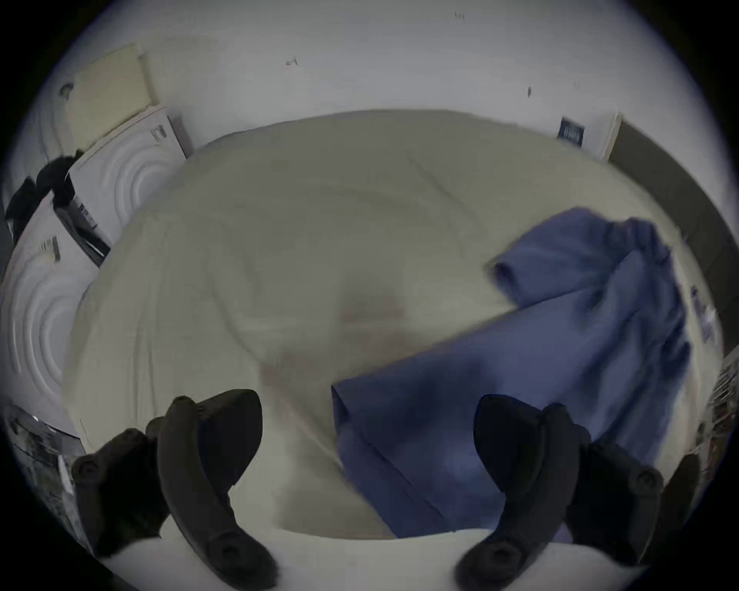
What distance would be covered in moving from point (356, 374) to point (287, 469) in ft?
0.247

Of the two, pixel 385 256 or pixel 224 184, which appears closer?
pixel 385 256

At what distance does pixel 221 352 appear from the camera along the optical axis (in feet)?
0.459

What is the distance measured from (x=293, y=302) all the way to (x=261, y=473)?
12.4 centimetres

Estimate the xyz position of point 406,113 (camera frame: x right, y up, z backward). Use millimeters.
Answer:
(116, 590, -537)

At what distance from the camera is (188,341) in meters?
0.146

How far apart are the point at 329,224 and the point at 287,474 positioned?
0.207 meters

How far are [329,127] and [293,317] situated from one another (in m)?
0.536

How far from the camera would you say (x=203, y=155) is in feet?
1.623

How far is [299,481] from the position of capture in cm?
9.3

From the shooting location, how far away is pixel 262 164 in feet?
1.055

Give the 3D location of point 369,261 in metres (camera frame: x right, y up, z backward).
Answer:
(0.000, 0.028, -0.174)

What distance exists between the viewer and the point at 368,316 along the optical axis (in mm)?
148

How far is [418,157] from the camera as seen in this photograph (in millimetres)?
289

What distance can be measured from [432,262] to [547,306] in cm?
10.6

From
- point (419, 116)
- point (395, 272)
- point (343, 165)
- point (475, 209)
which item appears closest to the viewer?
point (395, 272)

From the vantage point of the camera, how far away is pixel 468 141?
35.4cm

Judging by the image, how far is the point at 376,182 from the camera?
0.243 m

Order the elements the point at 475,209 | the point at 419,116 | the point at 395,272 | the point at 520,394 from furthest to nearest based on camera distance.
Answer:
the point at 419,116, the point at 475,209, the point at 395,272, the point at 520,394

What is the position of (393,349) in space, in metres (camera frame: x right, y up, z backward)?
(0.014, -0.033, -0.134)

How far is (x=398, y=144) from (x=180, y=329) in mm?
419

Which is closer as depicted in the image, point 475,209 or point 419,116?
point 475,209
